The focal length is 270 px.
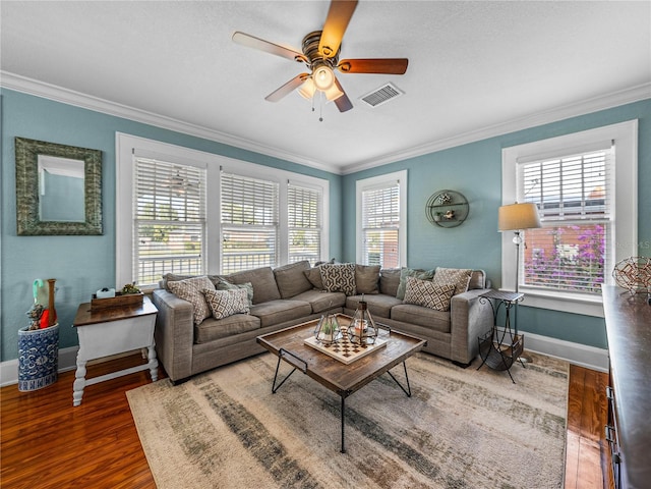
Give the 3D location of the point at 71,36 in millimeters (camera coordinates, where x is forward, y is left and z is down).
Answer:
(1881, 1783, -1461)

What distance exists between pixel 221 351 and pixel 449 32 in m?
3.19

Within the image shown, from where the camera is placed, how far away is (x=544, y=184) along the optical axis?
3.03 m

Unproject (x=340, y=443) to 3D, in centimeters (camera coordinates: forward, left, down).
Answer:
(168, -9, 125)

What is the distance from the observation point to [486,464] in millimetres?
1534

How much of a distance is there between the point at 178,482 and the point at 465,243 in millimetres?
3702

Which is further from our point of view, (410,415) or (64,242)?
(64,242)

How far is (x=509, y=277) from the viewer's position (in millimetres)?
3240

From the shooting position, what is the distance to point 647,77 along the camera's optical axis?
7.66ft

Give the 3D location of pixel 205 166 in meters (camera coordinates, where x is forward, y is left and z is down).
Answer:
(3.50, 1.56, -1.02)

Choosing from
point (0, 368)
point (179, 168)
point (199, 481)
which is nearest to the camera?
point (199, 481)

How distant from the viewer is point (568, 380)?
243cm

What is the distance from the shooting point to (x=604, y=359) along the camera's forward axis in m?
2.64

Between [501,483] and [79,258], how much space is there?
3.79m

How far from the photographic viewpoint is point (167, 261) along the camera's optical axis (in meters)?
3.23

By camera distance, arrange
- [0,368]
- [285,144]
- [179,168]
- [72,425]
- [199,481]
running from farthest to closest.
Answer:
[285,144]
[179,168]
[0,368]
[72,425]
[199,481]

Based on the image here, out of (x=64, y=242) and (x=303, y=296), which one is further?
(x=303, y=296)

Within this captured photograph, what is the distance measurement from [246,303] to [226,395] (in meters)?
0.99

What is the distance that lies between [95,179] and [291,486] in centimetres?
319

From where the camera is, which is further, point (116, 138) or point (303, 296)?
point (303, 296)

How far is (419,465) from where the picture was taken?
5.01ft

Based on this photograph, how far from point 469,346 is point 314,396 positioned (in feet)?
5.27

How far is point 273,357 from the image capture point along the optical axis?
2.91 meters
